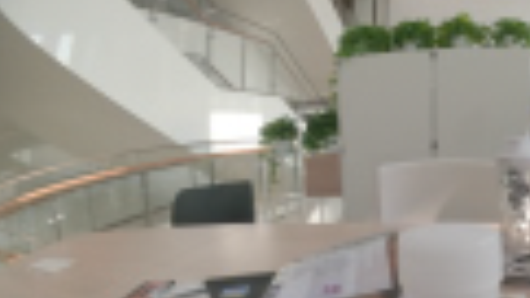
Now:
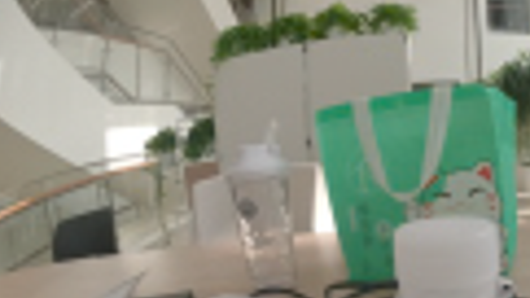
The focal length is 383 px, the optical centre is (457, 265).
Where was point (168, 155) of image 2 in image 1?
[286, 143]
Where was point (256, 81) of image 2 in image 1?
[383, 81]
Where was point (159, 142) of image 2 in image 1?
[277, 129]
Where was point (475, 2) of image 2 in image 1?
out of view
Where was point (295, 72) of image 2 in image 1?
[424, 76]
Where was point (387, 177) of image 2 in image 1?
out of view
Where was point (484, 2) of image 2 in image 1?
out of view
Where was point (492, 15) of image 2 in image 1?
out of view
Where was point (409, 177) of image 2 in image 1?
out of view
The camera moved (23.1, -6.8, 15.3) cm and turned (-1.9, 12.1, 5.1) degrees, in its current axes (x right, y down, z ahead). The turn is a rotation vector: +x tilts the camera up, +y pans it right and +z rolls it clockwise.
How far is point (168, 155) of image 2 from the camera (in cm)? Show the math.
Match in image 1: (286, 143)
Lens distortion: too large to triangulate
Estimated depth ≈ 237.0 cm
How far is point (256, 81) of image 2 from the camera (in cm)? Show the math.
Match in image 1: (383, 81)
Lens distortion: too large to triangulate
Estimated depth ≈ 228.0 cm
